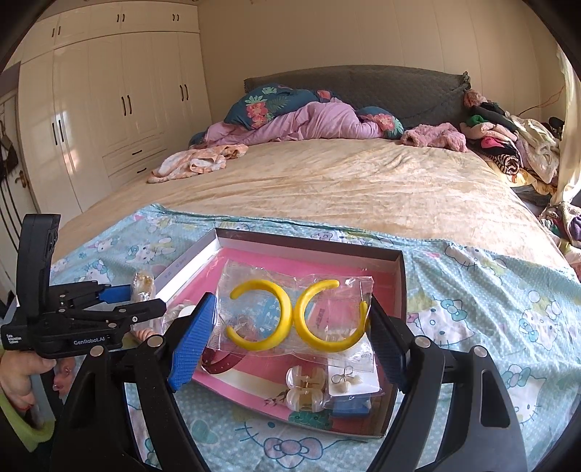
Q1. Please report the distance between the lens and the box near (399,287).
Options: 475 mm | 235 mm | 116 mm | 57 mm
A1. 235 mm

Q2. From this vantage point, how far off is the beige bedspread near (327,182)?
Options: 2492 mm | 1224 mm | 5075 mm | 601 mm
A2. 601 mm

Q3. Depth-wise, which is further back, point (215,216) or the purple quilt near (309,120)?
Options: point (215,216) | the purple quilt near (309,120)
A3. the purple quilt near (309,120)

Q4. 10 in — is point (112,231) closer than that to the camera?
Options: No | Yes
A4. No

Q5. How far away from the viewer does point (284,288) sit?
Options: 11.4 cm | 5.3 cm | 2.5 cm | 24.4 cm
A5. 11.4 cm

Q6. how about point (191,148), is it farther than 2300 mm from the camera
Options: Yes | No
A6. No

